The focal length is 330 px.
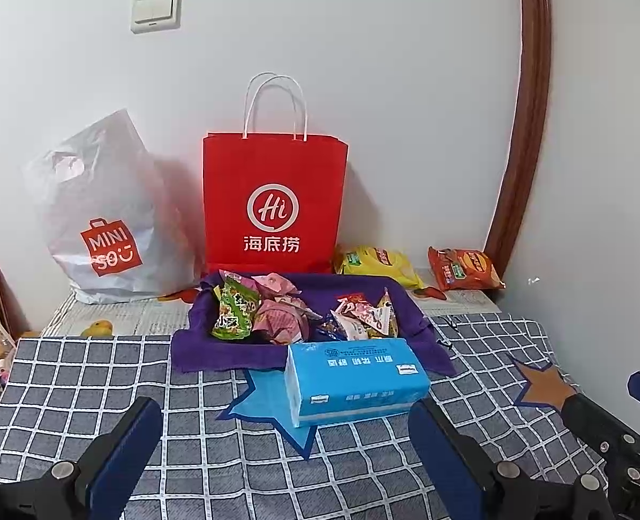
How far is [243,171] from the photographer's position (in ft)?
1.642

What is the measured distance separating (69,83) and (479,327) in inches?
35.27

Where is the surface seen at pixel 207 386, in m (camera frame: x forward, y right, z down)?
(0.362, -0.136, 0.152)

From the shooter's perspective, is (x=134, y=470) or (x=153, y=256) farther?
(x=153, y=256)

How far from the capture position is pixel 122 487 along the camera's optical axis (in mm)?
61

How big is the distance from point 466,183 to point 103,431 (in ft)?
2.704

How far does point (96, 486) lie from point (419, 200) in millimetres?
742

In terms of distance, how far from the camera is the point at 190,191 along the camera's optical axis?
1.931ft

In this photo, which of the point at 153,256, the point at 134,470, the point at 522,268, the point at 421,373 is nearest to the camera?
the point at 134,470

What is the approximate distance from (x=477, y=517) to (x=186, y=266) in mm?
564

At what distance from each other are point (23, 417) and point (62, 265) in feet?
0.939

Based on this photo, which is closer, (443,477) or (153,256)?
(443,477)

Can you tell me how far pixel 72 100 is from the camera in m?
0.436

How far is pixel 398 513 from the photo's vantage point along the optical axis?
0.236 meters

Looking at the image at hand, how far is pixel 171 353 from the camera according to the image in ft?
1.248

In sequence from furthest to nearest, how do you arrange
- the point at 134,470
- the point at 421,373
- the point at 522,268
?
1. the point at 522,268
2. the point at 421,373
3. the point at 134,470

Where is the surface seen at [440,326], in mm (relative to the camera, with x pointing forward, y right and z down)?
(540, 212, 110)

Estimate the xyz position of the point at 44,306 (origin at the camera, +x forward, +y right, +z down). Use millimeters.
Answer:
(604, -682, 88)

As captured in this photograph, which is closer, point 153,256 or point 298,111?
point 153,256

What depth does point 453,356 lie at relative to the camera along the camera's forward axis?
18.54 inches

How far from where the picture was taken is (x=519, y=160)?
66.9 centimetres

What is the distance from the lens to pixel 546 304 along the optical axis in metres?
0.631

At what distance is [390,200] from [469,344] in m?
0.341
